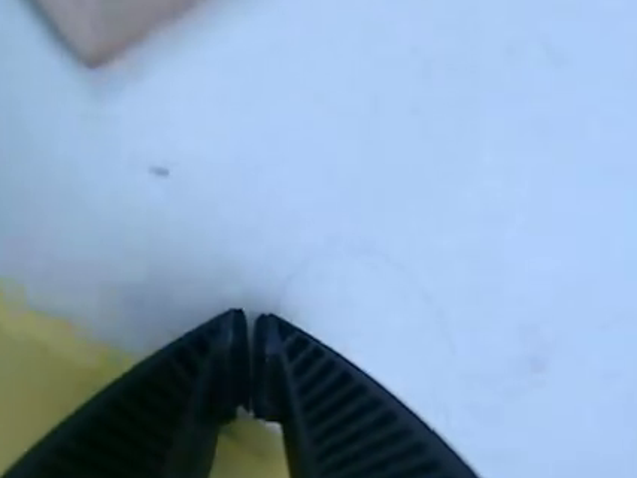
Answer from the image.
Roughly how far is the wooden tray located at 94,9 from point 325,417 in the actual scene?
87 mm
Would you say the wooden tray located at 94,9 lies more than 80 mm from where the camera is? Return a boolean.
true
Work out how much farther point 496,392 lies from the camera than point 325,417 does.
64 mm
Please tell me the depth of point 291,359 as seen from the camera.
116 mm
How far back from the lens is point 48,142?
134 mm
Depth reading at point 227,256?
147 mm
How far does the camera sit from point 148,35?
130 mm
